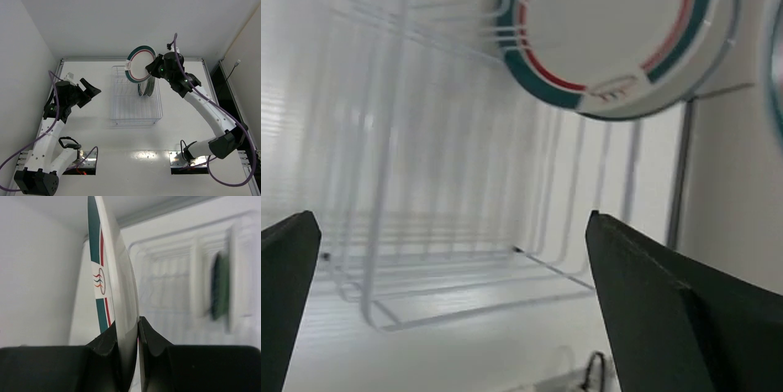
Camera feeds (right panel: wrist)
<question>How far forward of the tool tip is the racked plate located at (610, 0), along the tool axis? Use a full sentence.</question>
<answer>The gripper's remaining advance to be level with the racked plate located at (610, 0) is 30.6 centimetres.</answer>
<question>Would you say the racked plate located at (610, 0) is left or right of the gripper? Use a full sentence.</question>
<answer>Relative to the end effector, the racked plate located at (610, 0) falls on the right.</answer>
